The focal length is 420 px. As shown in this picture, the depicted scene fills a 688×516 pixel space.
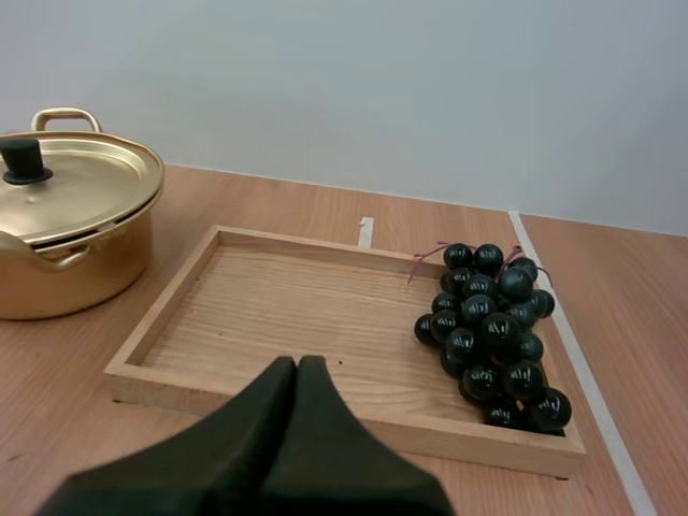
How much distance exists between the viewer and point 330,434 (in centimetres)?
7.1

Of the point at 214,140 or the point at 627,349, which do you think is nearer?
the point at 627,349

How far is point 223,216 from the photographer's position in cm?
41.1

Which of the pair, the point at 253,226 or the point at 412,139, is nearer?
the point at 253,226

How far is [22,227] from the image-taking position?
244 millimetres

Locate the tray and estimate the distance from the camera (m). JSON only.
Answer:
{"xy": [281, 312], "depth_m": 0.298}

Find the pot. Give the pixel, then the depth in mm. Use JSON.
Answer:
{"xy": [65, 253], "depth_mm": 247}

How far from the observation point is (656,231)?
1.549 ft

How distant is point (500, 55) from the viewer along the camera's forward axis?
1.265 ft

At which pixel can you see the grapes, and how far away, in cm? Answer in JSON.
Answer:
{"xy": [493, 334], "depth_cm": 22.5}

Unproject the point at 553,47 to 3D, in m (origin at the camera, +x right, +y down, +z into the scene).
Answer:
(0.189, -0.197, 0.378)

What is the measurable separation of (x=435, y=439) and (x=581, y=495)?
0.084 m

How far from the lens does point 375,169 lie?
46.6 cm

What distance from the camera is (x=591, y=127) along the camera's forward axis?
414 millimetres

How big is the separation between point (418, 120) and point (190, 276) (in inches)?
10.83

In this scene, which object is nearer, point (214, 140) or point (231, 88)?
point (231, 88)

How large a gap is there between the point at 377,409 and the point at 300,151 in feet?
1.024

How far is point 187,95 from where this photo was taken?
440 millimetres

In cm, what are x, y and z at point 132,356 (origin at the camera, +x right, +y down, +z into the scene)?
(-12.4, 5.4, 23.9)

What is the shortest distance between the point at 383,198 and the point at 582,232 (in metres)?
0.222
